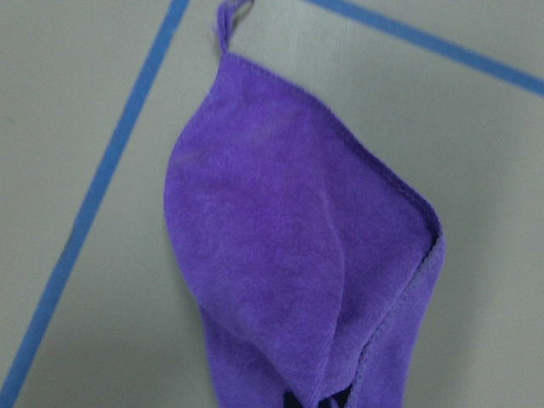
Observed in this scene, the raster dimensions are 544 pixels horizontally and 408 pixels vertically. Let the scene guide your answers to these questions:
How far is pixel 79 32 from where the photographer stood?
0.826 ft

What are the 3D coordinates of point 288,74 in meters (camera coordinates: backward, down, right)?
(-0.254, -0.083, 0.010)

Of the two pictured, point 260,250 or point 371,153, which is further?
point 371,153

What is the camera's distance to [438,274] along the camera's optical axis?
23.3cm

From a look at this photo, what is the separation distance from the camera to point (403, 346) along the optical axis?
0.224 metres

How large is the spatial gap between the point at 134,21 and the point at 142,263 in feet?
0.508

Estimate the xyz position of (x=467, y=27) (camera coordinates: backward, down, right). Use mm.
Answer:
(-262, -117, 130)

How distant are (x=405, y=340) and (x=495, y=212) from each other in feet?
0.330

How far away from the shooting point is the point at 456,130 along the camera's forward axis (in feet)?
0.833

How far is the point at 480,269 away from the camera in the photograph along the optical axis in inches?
9.61

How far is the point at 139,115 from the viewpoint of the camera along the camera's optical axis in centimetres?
24.7

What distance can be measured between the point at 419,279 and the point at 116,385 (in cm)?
18.6

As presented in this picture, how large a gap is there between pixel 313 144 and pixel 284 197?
39 millimetres

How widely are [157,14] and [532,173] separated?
0.864 feet

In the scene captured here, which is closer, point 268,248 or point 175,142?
point 268,248

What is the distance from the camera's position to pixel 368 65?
0.257 meters

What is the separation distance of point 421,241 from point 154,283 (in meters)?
0.160

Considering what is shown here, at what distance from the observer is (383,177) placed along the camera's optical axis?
0.793 feet

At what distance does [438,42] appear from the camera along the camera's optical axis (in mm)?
261

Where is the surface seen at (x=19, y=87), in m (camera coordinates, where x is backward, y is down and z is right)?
(-0.246, -0.072, -0.160)

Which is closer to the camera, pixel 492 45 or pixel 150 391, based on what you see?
pixel 150 391
